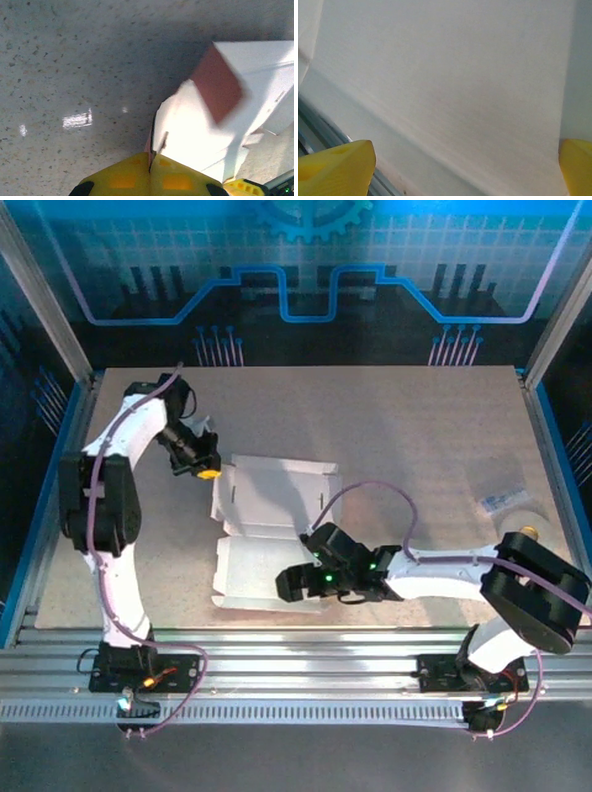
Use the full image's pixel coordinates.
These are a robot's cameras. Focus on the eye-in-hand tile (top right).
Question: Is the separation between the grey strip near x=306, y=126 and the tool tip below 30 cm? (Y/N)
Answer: Y

